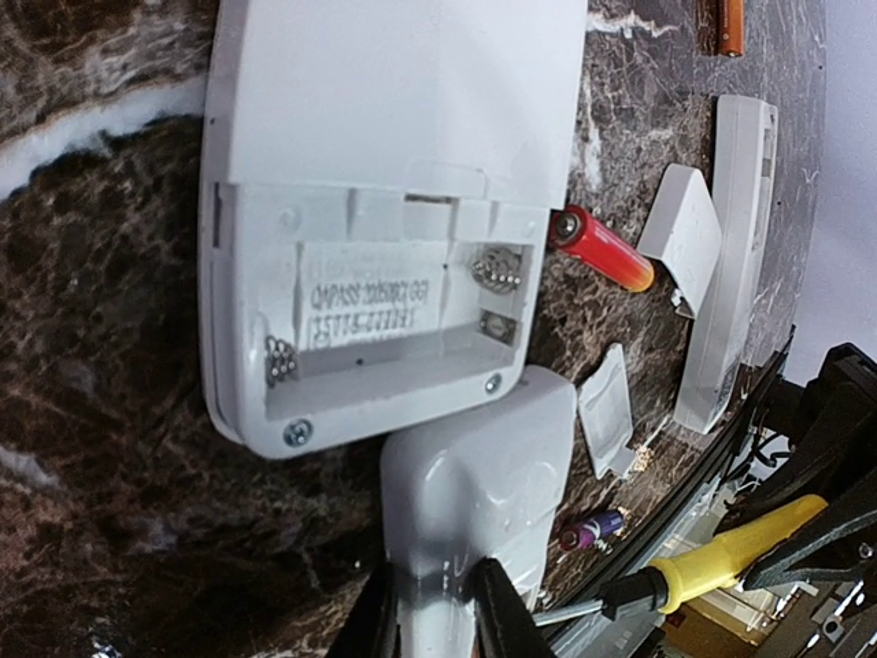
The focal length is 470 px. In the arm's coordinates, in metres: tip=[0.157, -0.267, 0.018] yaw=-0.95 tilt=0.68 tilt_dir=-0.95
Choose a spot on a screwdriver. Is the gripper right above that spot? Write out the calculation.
Screwdriver: at (672, 581)
Spot straight below the gripper: (438, 580)
Offset right in the image ≈ 0.061 m
Offset up in the image ≈ -0.029 m
Image right, in the arm's axes = (cos(yaw), sin(yaw)) = (cos(-0.95), sin(-0.95)) = (0.582, -0.813)
Image up, in the arm's axes = (-sin(yaw), cos(yaw)) = (0.813, 0.582)
Move = offset right × image right + offset up × image up = 0.061 × (0.582, -0.813) + (-0.029) × (0.813, 0.582) = (0.012, -0.066) m
Goal = tip + move = (0.157, -0.267) + (0.012, -0.066) = (0.169, -0.333) m
Length of the move = √(0.012² + (-0.066)²) = 0.067 m
Lined up (within 0.02 m)? 0.067 ≥ 0.02, so no
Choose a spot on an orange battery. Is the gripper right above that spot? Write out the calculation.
Orange battery: at (580, 236)
Spot straight below the gripper: (438, 580)
Offset right in the image ≈ 0.042 m
Offset up in the image ≈ 0.066 m
Image right, in the arm's axes = (cos(yaw), sin(yaw)) = (cos(-0.95), sin(-0.95)) = (0.582, -0.813)
Image up, in the arm's axes = (-sin(yaw), cos(yaw)) = (0.813, 0.582)
Move = offset right × image right + offset up × image up = 0.042 × (0.582, -0.813) + 0.066 × (0.813, 0.582) = (0.078, 0.004) m
Goal = tip + move = (0.157, -0.267) + (0.078, 0.004) = (0.235, -0.263) m
Length of the move = √(0.078² + 0.004²) = 0.078 m
Lined up (within 0.02 m)? 0.078 ≥ 0.02, so no
